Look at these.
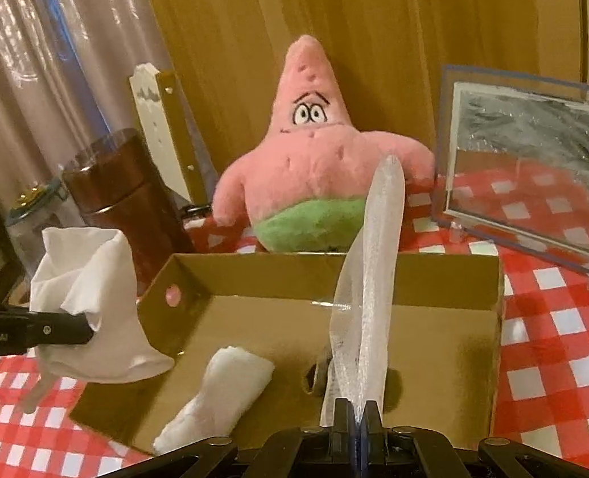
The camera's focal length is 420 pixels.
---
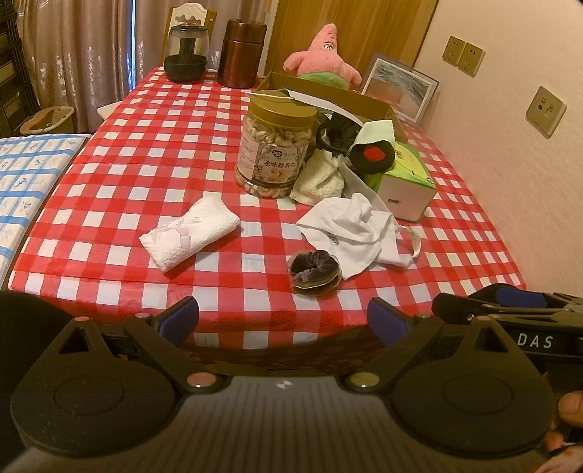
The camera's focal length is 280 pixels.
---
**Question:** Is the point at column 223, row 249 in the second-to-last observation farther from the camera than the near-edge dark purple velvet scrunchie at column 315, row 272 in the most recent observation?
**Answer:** Yes

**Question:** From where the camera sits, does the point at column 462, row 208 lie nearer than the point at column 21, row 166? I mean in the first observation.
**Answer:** Yes

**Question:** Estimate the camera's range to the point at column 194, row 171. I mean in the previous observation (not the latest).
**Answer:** Around 109.1 cm

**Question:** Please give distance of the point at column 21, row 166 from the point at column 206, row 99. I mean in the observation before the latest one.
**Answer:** Around 163.9 cm

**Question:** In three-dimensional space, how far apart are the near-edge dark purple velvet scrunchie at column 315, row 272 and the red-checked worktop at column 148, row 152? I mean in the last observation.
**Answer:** Around 35.0 cm

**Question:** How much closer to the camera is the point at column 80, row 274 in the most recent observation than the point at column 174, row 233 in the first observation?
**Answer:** 27.9 cm

